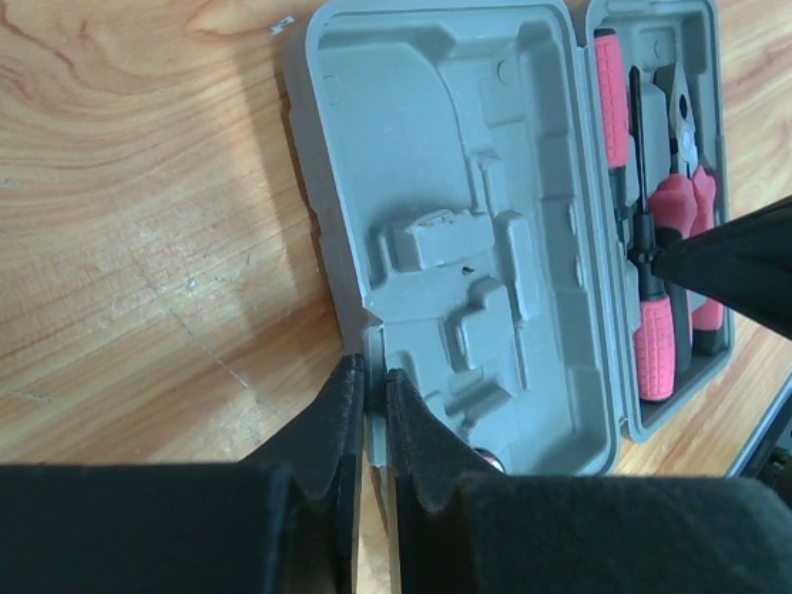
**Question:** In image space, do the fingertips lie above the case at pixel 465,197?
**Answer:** no

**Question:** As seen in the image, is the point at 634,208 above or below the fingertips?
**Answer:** above

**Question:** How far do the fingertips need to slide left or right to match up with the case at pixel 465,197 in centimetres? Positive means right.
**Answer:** 3.1

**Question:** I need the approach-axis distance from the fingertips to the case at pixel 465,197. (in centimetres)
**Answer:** 8.2

